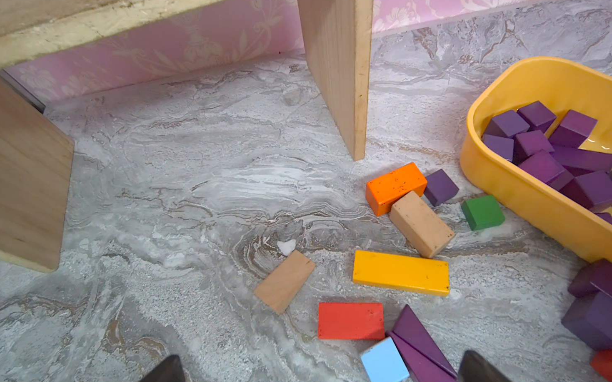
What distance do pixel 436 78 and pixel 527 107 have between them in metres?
0.128

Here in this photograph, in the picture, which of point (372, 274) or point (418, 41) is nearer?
point (372, 274)

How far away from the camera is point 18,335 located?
1.013 ft

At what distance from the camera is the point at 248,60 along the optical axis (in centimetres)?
50.3

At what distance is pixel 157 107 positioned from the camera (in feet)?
1.519

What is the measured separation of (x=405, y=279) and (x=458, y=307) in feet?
0.181

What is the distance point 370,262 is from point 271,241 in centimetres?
11.4

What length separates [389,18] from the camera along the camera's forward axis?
1.606ft

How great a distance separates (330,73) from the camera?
332 millimetres

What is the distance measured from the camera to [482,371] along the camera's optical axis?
3.04 inches

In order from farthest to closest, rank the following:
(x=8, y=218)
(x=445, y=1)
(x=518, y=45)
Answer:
(x=445, y=1)
(x=518, y=45)
(x=8, y=218)

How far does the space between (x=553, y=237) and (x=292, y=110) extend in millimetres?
341

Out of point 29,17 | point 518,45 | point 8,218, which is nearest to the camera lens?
point 29,17

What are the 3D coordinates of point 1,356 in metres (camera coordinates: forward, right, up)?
(0.300, -0.313, -0.161)

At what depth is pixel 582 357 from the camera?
8.62 inches

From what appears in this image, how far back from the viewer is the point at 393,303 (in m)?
0.265

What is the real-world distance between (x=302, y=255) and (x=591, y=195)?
27.7cm

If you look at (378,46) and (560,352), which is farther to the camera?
(378,46)

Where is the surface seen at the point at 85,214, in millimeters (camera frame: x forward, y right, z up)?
(377, -281, -30)

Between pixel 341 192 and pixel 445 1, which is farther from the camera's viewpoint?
pixel 445 1

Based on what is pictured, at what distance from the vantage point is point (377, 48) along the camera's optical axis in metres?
0.458

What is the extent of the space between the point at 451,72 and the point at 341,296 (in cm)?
34.2

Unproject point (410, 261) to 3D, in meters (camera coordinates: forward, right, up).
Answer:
(0.267, 0.104, -0.066)
